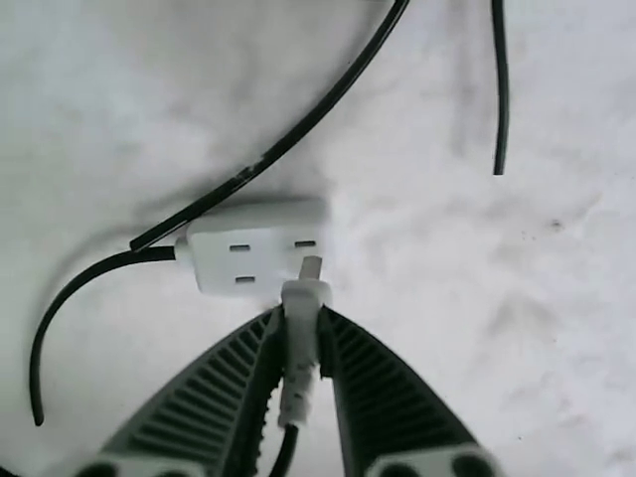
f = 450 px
Which is farther away in this picture, the white outlet block at (x=253, y=261) or the spot at pixel (x=177, y=459)?
(A) the white outlet block at (x=253, y=261)
(B) the spot at pixel (x=177, y=459)
A
Where along the depth axis is the spot at pixel (x=419, y=104), counting from the camera?
(A) 89 mm
(B) 156 mm
B
I want to know how far the white outlet block at (x=253, y=261) is from the spot at pixel (x=479, y=265).
(A) 90 mm
(B) 27 mm
(C) 49 mm
(D) 167 mm
A
